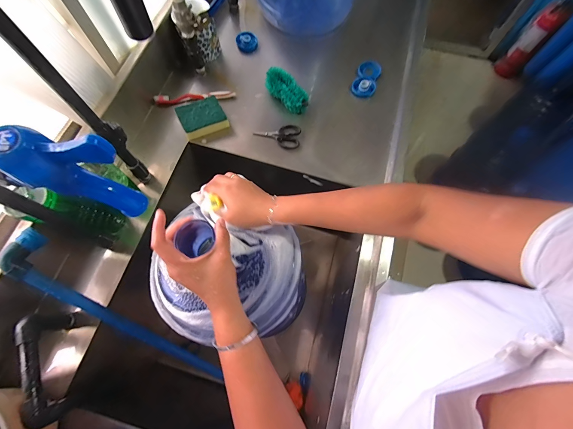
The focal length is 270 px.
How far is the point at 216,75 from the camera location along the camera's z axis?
0.73 m

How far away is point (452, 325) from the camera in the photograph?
25.1 centimetres

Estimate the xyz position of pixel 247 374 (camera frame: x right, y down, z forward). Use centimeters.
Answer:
(-4.8, 19.7, 33.0)

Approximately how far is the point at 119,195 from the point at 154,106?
55.3 cm

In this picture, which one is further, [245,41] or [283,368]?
[283,368]

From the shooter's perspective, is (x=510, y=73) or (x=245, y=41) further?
(x=510, y=73)

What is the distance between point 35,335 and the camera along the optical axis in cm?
39.8

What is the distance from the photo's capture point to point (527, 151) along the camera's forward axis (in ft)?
3.51

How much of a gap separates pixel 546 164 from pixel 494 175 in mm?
179

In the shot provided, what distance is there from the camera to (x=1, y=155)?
0.14 metres

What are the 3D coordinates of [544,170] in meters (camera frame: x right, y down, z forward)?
(0.977, -0.165, 1.022)

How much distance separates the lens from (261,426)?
1.013 feet

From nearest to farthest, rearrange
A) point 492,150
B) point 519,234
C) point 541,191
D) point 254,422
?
point 519,234, point 254,422, point 541,191, point 492,150

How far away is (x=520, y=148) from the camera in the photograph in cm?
109.3

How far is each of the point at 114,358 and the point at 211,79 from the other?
723mm

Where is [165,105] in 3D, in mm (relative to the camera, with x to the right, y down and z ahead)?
(-298, -267, 660)

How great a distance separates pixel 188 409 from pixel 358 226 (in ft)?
2.16

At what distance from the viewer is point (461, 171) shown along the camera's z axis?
1254 millimetres

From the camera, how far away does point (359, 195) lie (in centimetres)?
37.8

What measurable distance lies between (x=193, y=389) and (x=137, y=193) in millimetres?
735

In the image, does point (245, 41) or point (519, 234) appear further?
point (245, 41)

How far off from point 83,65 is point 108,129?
0.16m

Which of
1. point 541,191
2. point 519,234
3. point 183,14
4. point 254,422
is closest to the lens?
point 519,234
